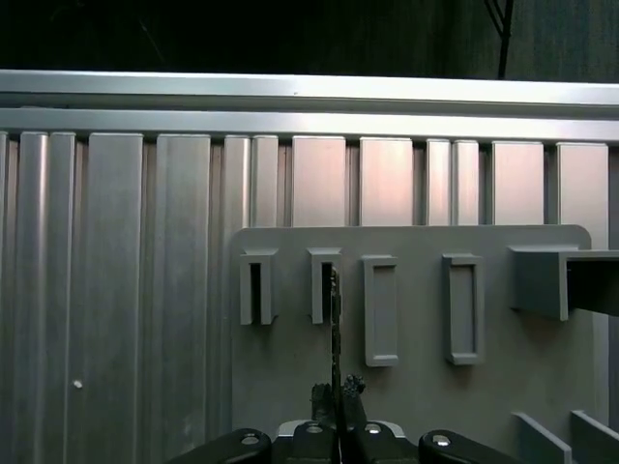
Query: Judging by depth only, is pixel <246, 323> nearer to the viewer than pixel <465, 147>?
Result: yes
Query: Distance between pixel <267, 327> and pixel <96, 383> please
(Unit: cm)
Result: approximately 10.4 cm
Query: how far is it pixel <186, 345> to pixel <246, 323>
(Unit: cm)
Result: approximately 5.1 cm
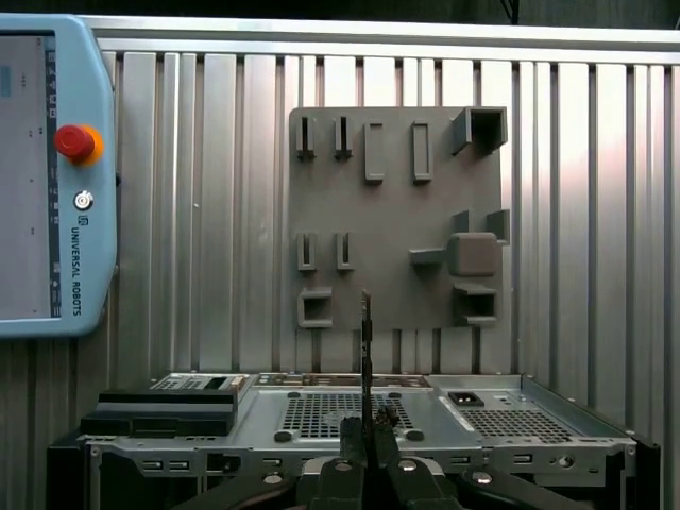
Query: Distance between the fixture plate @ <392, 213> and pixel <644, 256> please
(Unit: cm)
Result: approximately 26.0 cm
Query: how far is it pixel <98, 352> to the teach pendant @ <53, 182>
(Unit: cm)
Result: approximately 16.4 cm
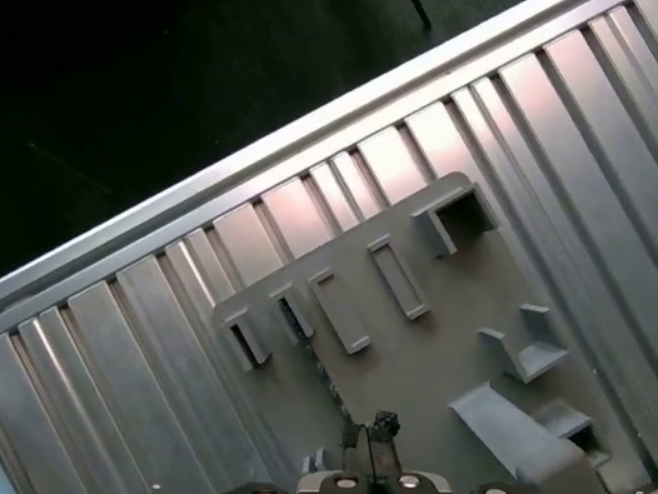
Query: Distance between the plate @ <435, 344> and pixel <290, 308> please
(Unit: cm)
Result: approximately 10.6 cm
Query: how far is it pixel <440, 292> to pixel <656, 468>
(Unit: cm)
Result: approximately 20.3 cm
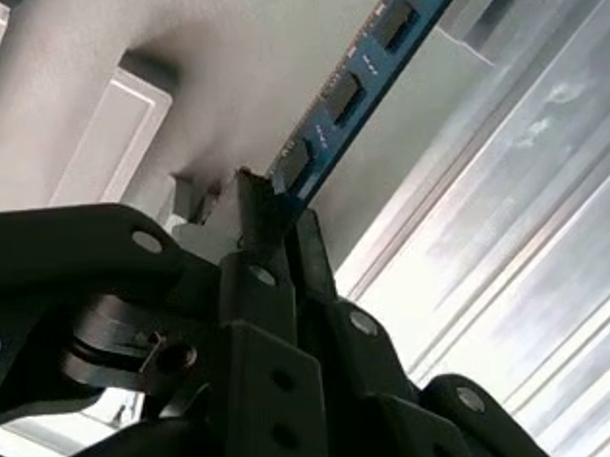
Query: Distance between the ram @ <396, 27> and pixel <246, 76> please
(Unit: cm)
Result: approximately 6.5 cm
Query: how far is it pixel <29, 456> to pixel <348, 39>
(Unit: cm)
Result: approximately 19.3 cm
